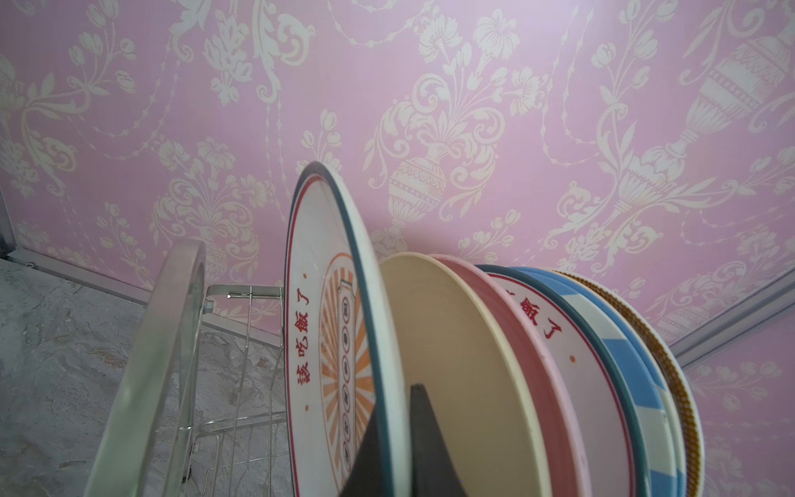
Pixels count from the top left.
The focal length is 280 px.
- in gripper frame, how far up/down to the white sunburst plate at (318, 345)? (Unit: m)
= down by 0.051
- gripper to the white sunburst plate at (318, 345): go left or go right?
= left
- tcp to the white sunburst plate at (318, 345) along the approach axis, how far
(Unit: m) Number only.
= 0.075
